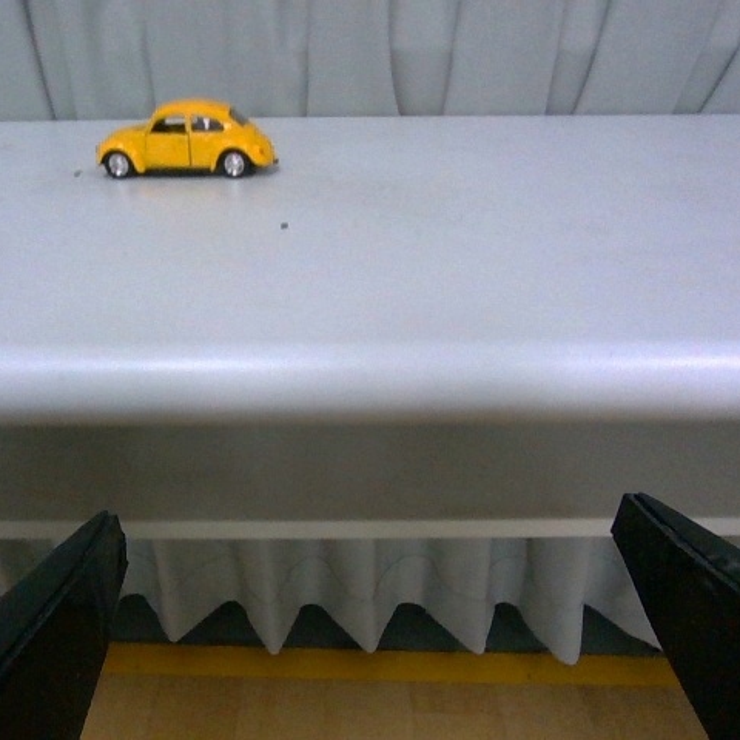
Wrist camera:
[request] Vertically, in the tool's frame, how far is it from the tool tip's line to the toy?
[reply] up by 0.4 cm
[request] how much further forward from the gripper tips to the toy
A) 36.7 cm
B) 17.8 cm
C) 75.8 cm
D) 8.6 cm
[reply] A
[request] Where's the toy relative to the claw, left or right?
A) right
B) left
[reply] B
